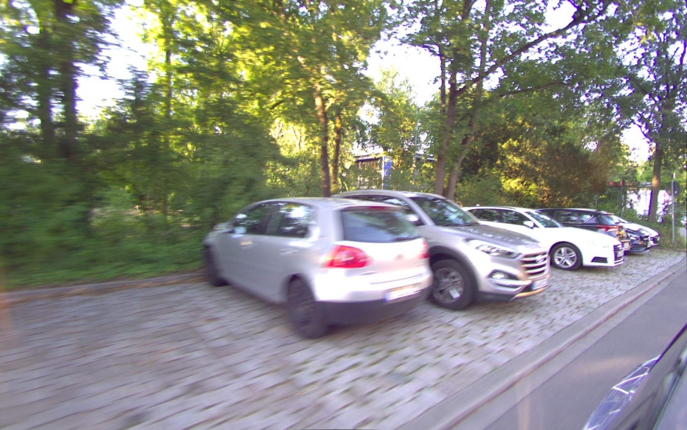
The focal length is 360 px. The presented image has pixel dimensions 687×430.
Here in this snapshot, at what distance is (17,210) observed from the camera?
223 inches

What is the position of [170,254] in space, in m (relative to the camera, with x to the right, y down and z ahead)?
(-3.12, 0.78, 6.56)

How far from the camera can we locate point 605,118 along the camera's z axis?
16150 millimetres

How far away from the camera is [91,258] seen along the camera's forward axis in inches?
233

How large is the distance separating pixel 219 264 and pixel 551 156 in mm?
18373

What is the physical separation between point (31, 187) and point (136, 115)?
2.98 meters

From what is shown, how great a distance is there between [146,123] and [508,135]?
20.6 metres

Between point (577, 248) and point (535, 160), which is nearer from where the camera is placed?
point (577, 248)

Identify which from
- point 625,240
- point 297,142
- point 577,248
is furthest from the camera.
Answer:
point 297,142

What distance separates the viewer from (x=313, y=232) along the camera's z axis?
3.86 meters

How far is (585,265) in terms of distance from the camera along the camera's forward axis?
909cm

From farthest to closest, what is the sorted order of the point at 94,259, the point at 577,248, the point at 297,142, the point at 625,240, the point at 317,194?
the point at 297,142 → the point at 625,240 → the point at 577,248 → the point at 94,259 → the point at 317,194

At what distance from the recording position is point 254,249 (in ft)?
15.3

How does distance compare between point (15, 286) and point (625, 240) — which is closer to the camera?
point (15, 286)

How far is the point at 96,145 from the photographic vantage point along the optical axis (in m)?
7.72

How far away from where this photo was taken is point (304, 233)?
3.97 metres

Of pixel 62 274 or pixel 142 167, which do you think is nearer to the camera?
pixel 62 274

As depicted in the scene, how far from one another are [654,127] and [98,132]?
1841cm

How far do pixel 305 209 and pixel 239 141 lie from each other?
5339 mm

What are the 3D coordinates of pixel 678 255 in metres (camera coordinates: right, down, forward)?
(11.41, 1.44, 11.92)

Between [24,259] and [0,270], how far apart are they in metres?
0.29

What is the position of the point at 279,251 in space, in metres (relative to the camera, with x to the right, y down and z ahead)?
(-0.70, 0.46, 4.20)

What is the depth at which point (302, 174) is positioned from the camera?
104ft
